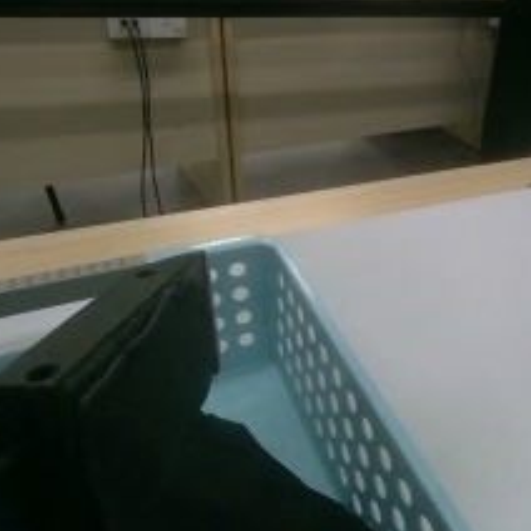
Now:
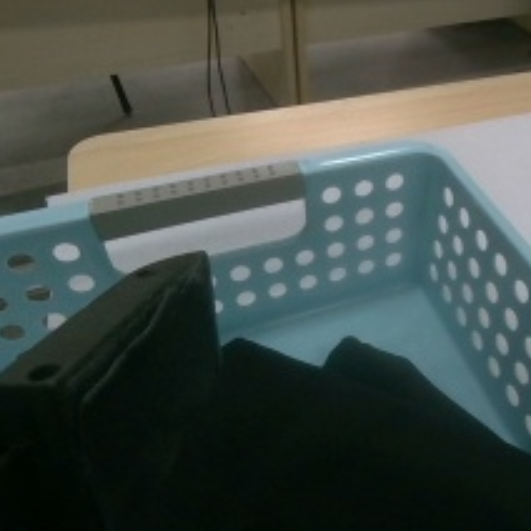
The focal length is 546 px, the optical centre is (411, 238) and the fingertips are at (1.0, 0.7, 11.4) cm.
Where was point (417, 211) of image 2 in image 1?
[262, 295]
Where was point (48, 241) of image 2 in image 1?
out of view
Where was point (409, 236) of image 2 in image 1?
[258, 318]
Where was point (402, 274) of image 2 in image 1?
[256, 353]
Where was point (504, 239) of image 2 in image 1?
[311, 311]
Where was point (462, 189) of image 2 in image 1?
[286, 272]
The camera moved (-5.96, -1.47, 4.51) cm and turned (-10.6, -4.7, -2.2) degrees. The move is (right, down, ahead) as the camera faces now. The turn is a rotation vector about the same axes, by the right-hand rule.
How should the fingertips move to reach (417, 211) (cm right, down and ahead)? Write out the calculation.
Same point in image 1: (262, 295)
Lens distortion: small
Without the rotation = (262, 295) rotated by (10.6, 4.7, 2.2) degrees = (309, 189)
Disparity in x = 309 - 417 = -108 px
Pixels from centre = 309 - 411 = -102 px
Depth = (focal length · move right - pixels from centre · move ahead) / disparity = (546 · (-5.96) - (-102) · 4.51) / (-108) = (-3254.16 - (-460.02)) / (-108) = -2794.14 / (-108) = 25.9 cm
Right of the camera = (x - centre x) · depth / focal length = (417 - 411) · 25.9 / 546 = 0.3 cm
Down from the camera = (y - centre y) · depth / focal length = (211 - 238) · 25.9 / 546 = -1.3 cm
From the fingertips = (right, down, depth) - fingertips = (0.3, -1.3, 25.9) - (1.0, 0.7, 11.4) = (-0.7, -2.0, 14.5) cm
Would closing now pinch that exact spot? no
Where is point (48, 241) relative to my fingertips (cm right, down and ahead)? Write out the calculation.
Same point in image 1: out of view, so can't triangulate
Depth by eye ≈ 19.6 cm
Right of the camera ≈ -13.2 cm
Down from the camera ≈ 0.1 cm
From the fingertips = (right, down, depth) - fingertips = (-13.2, 0.1, 19.6) - (1.0, 0.7, 11.4) = (-14.2, -0.6, 8.2) cm
Would closing now pinch that exact spot? no
